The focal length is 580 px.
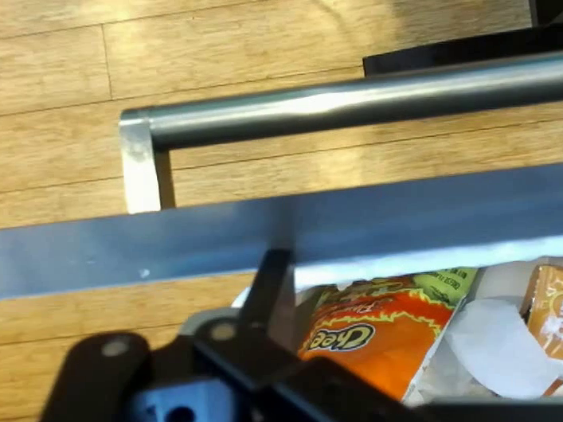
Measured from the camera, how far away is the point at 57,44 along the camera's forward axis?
3.532ft

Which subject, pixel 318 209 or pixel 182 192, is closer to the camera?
pixel 318 209

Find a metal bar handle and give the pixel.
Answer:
[382,103]

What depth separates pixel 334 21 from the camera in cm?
100.5

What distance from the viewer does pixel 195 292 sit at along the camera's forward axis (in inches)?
41.52

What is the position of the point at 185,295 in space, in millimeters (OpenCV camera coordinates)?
(-167, 149, 1057)

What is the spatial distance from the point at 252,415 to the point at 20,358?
1.111 meters

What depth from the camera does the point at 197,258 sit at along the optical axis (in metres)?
0.162

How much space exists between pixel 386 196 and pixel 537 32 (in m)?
0.849

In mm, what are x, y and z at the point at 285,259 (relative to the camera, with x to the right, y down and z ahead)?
(1, 12, 149)

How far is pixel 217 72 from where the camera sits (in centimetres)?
103.9

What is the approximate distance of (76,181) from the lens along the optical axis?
42.52 inches

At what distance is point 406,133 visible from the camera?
3.261 feet

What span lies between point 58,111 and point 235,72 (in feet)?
1.063

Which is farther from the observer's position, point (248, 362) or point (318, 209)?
point (318, 209)

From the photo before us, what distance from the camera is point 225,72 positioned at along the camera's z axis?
1037 mm

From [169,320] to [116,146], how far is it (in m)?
0.322

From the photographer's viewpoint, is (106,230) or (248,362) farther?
(106,230)
